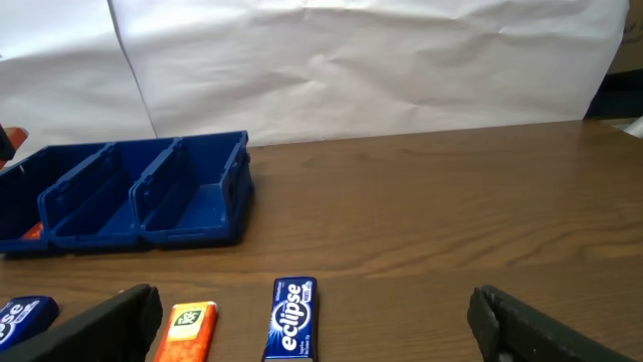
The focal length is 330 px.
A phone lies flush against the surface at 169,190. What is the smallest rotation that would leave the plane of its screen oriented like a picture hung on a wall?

4°

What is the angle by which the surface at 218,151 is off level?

89°

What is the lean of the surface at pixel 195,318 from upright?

88°

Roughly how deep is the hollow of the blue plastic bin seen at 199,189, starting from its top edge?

78 millimetres

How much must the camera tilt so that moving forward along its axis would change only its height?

60°

